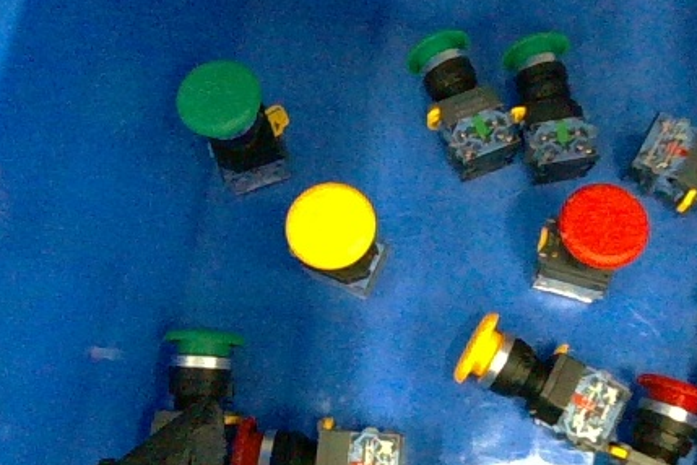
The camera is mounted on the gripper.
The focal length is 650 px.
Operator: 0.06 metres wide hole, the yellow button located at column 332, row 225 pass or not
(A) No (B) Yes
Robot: (B)
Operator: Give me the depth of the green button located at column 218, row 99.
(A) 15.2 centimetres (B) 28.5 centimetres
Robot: (B)
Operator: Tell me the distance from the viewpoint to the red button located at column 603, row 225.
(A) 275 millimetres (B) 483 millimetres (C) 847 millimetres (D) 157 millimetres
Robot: (A)
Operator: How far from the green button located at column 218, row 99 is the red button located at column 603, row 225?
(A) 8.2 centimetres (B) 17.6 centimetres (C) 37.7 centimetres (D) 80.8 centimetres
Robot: (B)
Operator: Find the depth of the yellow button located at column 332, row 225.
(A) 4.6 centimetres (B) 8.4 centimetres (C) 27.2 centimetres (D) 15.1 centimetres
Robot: (C)
